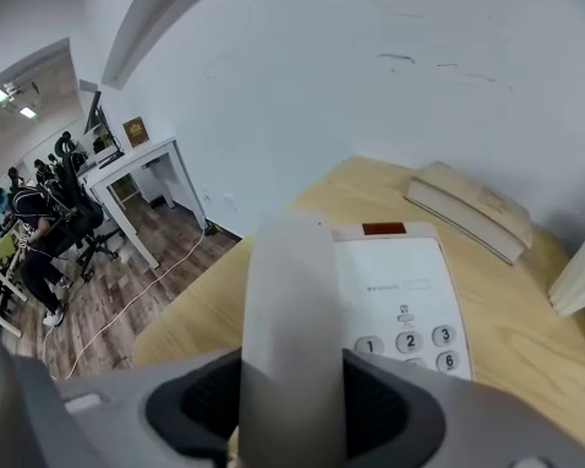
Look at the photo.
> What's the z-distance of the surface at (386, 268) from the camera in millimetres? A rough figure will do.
138 millimetres.
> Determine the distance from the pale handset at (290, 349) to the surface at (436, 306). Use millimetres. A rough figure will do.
118 millimetres.
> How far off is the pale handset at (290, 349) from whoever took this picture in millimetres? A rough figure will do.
87 millimetres.
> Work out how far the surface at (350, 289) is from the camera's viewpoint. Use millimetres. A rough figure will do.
133 millimetres.
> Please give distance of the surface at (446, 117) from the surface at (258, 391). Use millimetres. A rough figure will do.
545 millimetres.
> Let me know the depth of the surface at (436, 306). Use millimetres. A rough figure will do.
115 millimetres.
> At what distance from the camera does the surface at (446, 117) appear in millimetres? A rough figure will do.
306 millimetres.
